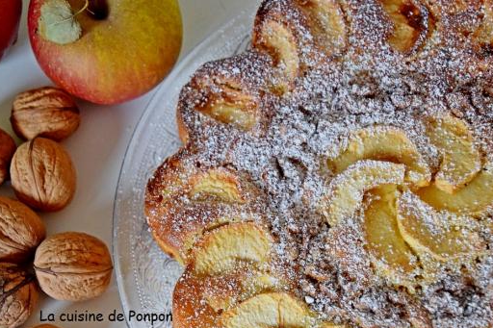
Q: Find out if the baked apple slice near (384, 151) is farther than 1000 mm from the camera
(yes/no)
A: No
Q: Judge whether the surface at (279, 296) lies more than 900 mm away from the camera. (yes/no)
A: No
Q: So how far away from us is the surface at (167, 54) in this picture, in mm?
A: Approx. 538 mm
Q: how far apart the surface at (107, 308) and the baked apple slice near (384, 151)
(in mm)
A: Approx. 161 mm
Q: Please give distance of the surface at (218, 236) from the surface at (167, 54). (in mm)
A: Approx. 106 mm
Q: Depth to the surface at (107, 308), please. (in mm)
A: Approx. 532 mm
